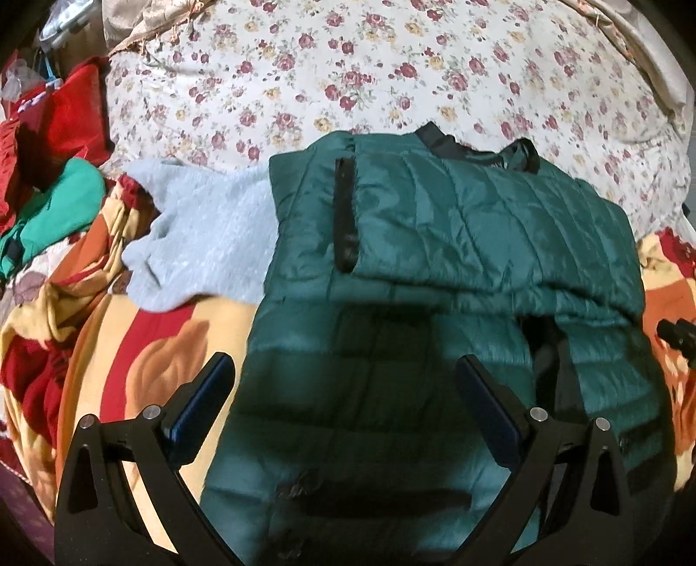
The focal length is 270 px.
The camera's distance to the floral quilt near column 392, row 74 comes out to 28cm.
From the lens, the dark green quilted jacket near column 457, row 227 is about 20cm away.
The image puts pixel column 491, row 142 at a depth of 30cm.
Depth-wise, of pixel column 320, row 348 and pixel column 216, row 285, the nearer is pixel column 320, row 348.
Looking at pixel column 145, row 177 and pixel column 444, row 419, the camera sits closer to pixel column 444, row 419.
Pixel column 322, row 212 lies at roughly 22cm from the camera.
